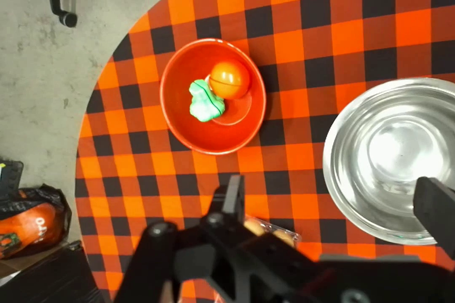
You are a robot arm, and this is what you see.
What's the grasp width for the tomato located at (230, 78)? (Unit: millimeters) 60 millimeters
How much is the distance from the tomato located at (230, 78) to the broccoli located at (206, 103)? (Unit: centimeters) 5.0 centimeters
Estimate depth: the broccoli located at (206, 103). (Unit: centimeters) 44.5 centimeters
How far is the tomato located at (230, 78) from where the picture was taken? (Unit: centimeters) 43.1 centimeters
